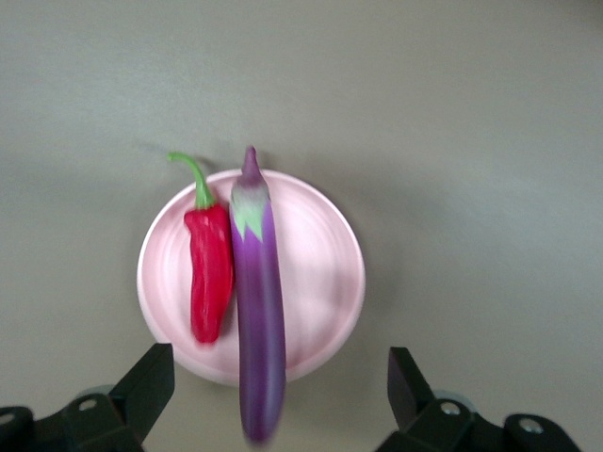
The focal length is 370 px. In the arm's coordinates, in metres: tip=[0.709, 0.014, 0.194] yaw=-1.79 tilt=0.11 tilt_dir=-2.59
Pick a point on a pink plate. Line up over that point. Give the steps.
Pink plate: pixel (320, 265)
Where the gripper would land: (279, 275)
Offset right in the image ≈ 0.040 m
Offset up in the image ≈ -0.002 m
Image right, in the arm's axes = (cos(yaw), sin(yaw)) = (cos(-1.79), sin(-1.79)) = (-0.217, -0.976)
Image up, in the arm's axes = (-sin(yaw), cos(yaw)) = (0.976, -0.217)
Move = offset right × image right + offset up × image up = 0.040 × (-0.217, -0.976) + (-0.002) × (0.976, -0.217) = (-0.011, -0.039) m
Goal = tip + move = (0.709, 0.014) + (-0.011, -0.039) = (0.698, -0.025) m
Length of the move = √((-0.011)² + (-0.039)²) = 0.041 m
Lined up before the move (within 0.02 m)? 0.041 ≥ 0.02, so no
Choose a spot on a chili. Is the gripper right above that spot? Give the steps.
Chili: pixel (213, 273)
Where the gripper would land: (279, 275)
Offset right in the image ≈ -0.054 m
Offset up in the image ≈ 0.003 m
Image right, in the arm's axes = (cos(yaw), sin(yaw)) = (cos(-1.79), sin(-1.79)) = (-0.217, -0.976)
Image up, in the arm's axes = (-sin(yaw), cos(yaw)) = (0.976, -0.217)
Move = offset right × image right + offset up × image up = -0.054 × (-0.217, -0.976) + 0.003 × (0.976, -0.217) = (0.015, 0.052) m
Goal = tip + move = (0.709, 0.014) + (0.015, 0.052) = (0.724, 0.066) m
Length of the move = √(0.015² + 0.052²) = 0.054 m
Lined up (within 0.02 m)? 0.054 ≥ 0.02, so no
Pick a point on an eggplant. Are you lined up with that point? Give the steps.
Eggplant: pixel (260, 312)
Where the gripper would land: (279, 275)
Offset right in the image ≈ -0.016 m
Offset up in the image ≈ -0.028 m
Image right, in the arm's axes = (cos(yaw), sin(yaw)) = (cos(-1.79), sin(-1.79)) = (-0.217, -0.976)
Image up, in the arm's axes = (-sin(yaw), cos(yaw)) = (0.976, -0.217)
Move = offset right × image right + offset up × image up = -0.016 × (-0.217, -0.976) + (-0.028) × (0.976, -0.217) = (-0.024, 0.022) m
Goal = tip + move = (0.709, 0.014) + (-0.024, 0.022) = (0.685, 0.036) m
Length of the move = √((-0.024)² + 0.022²) = 0.033 m
Lined up (within 0.02 m)? 0.033 ≥ 0.02, so no
